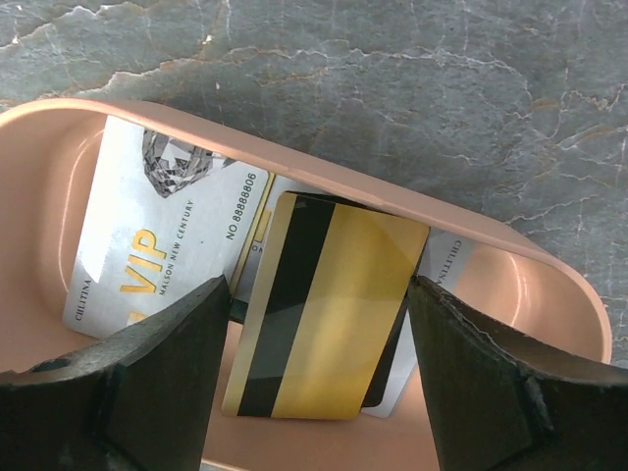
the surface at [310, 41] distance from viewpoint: 0.137m.
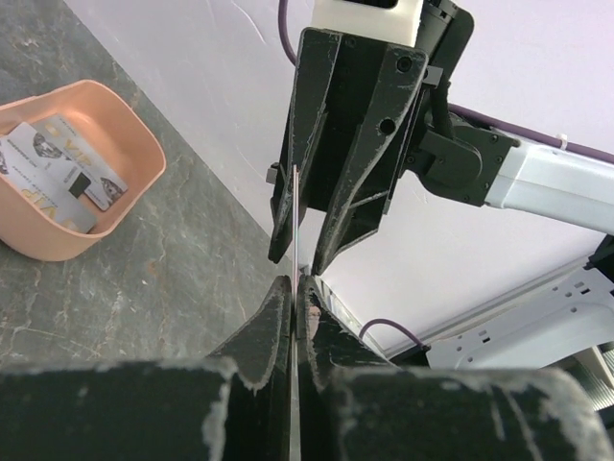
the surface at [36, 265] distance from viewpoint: 0.270m.
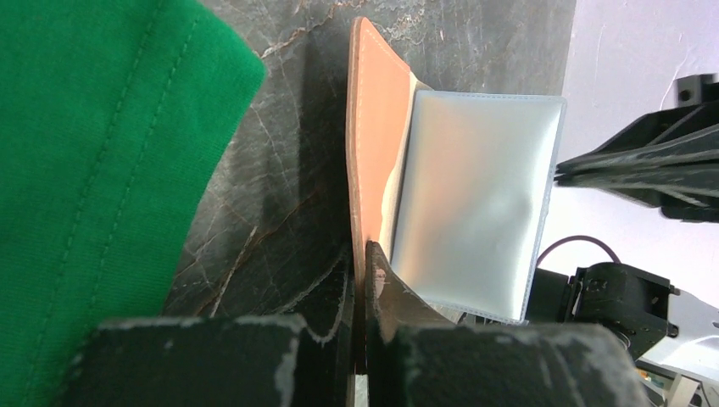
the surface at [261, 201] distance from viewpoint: 0.110m.
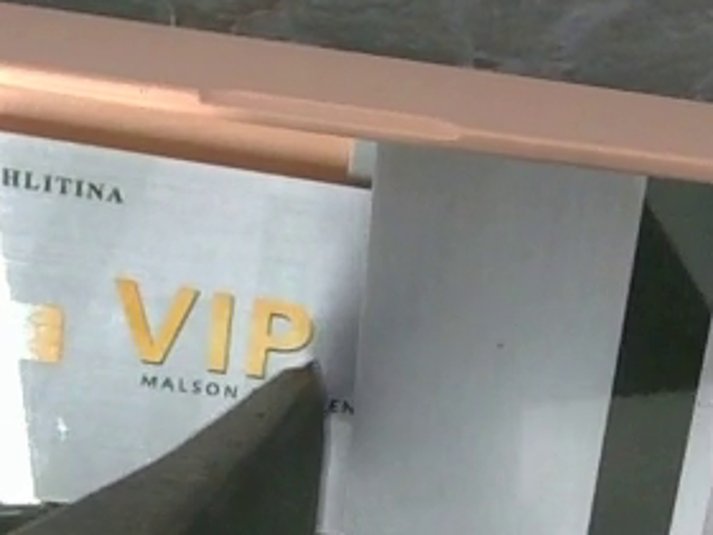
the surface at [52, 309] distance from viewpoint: 0.158m.
